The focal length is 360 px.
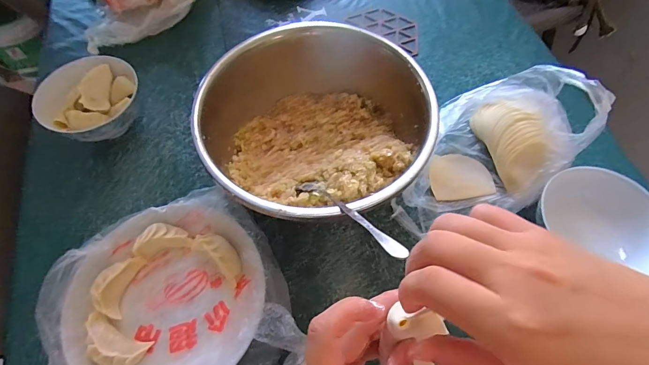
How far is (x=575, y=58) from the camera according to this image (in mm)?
1031

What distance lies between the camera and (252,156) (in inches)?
17.79

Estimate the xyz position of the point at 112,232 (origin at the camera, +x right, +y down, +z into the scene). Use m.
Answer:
(-0.228, 0.054, 0.386)

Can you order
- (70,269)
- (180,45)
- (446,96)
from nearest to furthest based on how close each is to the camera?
(70,269), (446,96), (180,45)

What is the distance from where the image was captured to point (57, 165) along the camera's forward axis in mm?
473

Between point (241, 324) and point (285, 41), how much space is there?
346mm

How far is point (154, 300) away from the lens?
0.38m

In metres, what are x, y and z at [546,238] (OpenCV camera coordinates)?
(0.105, 0.027, 0.170)

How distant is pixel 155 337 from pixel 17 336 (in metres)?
0.15

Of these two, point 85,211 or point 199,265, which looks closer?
point 199,265

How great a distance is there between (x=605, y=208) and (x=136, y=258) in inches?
20.23

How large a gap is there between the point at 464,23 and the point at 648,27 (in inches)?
32.99

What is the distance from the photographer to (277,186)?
1.262 feet

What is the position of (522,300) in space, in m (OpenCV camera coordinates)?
(0.078, 0.047, 0.142)

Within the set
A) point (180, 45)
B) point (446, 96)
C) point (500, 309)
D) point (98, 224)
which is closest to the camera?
point (500, 309)

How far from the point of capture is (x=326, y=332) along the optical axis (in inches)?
7.25

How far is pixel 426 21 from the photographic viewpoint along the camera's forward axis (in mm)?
603

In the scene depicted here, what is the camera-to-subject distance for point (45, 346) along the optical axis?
0.33m

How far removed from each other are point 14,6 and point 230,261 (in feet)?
2.11

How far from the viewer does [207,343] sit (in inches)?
14.14

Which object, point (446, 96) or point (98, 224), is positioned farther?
point (446, 96)

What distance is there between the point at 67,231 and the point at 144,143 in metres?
0.14

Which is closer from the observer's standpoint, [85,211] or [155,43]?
[85,211]
